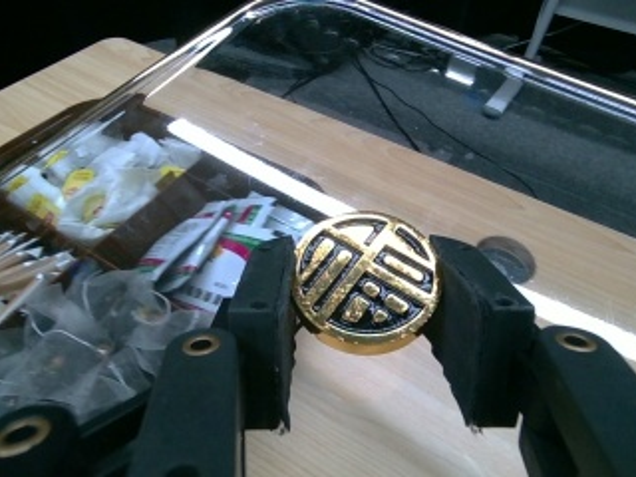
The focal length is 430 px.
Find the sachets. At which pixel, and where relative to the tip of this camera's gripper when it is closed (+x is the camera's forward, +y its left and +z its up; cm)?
(92, 189), offset (20.0, 17.3, 4.2)

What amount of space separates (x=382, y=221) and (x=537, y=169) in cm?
149.8

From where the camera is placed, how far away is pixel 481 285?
0.251ft

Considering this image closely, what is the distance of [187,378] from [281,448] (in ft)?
0.74

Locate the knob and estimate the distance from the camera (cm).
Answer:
(366, 281), 9.0 cm

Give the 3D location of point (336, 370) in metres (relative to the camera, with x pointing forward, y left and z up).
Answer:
(0.290, -0.013, -0.089)

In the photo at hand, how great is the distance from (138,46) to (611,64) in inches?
77.69

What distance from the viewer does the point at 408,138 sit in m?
1.48

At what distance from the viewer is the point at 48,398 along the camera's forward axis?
224 millimetres

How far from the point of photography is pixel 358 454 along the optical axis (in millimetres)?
258

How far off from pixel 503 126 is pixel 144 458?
1.70 metres

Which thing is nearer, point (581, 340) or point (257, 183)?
point (581, 340)

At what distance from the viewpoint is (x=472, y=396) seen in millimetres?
75

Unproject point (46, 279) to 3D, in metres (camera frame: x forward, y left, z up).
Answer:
(0.267, 0.167, -0.025)

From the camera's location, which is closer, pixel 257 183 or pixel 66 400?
pixel 66 400

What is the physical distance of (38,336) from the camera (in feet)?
0.81

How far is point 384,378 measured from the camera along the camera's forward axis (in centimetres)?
28.7

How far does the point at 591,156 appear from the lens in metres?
1.45

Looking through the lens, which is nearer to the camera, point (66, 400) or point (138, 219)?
point (66, 400)
